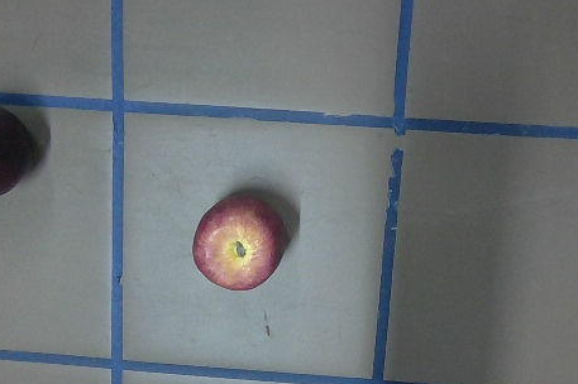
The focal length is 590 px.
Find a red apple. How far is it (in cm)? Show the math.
Position in the image: (240, 236)
Endpoints: (218, 284), (260, 200)
Span in the image = √((260 − 218)² + (284 − 200)²) = 94 px
Physical span ≈ 7.5 cm
Distance from the camera = focal length × physical span ÷ span in the image = 590 × 7.5 ÷ 94 = 47.1 cm
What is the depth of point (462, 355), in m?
0.520
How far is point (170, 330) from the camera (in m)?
0.533
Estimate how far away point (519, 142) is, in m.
0.485
